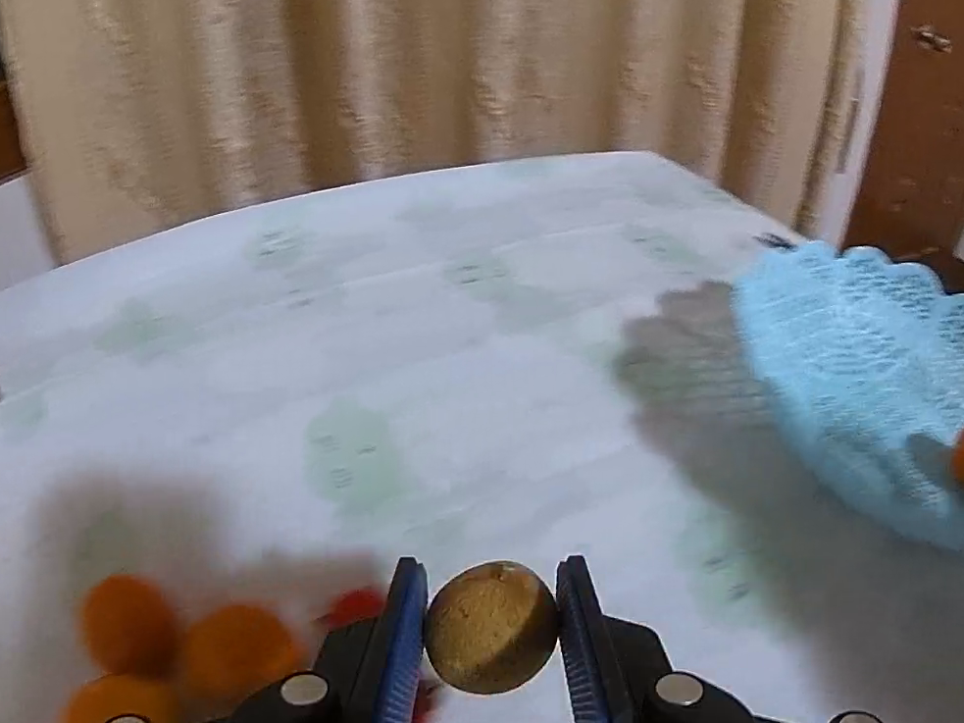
[request] The small tan fruit located at [494, 616]: how wide?
[reply] The small tan fruit located at [494, 616] has a width of 0.027 meters.
[request] What's the range from the camera to the small tan fruit located at [494, 616]?
[reply] From where the picture was taken, the small tan fruit located at [494, 616] is about 0.110 meters away.
